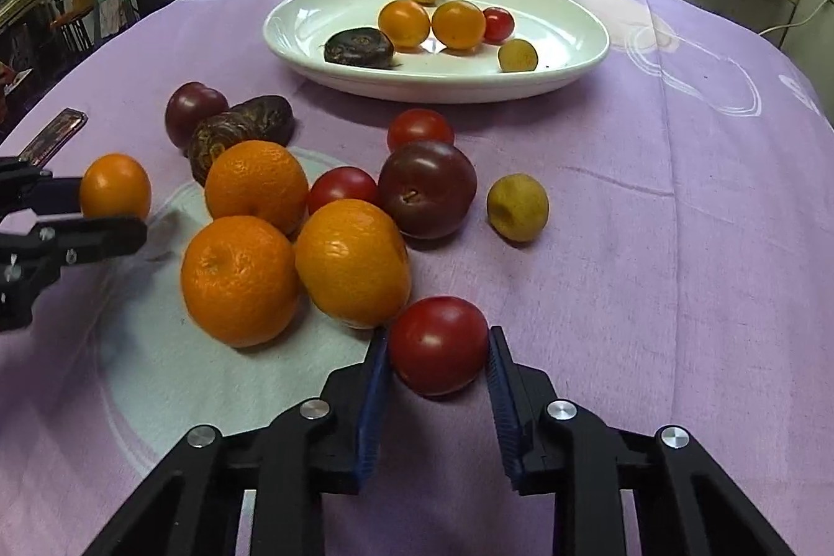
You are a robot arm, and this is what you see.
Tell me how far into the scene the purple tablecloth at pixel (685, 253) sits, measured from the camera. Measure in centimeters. 15.8 cm
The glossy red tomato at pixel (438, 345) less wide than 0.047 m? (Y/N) Y
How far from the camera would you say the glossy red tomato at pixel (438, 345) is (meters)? 0.107 m
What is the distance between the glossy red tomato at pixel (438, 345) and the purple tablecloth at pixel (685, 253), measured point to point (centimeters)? 13.2 cm
